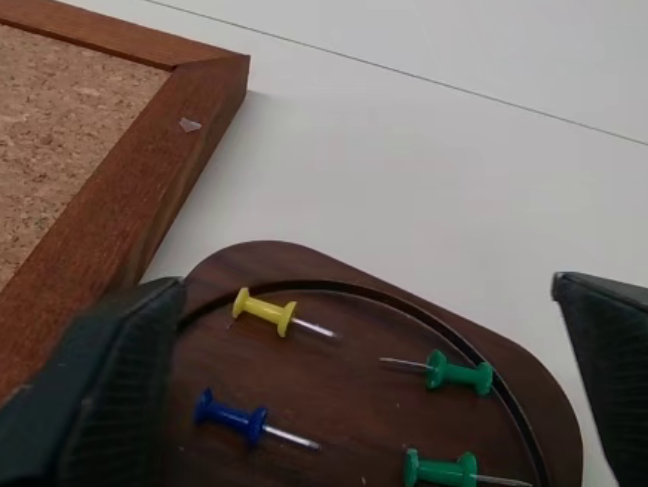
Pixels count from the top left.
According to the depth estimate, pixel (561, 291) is 11 cm from the camera.
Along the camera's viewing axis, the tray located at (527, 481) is 13 cm out.
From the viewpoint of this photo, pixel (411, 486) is 12 cm away.
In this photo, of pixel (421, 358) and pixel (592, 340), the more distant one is pixel (421, 358).
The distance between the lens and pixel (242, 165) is 18 cm.
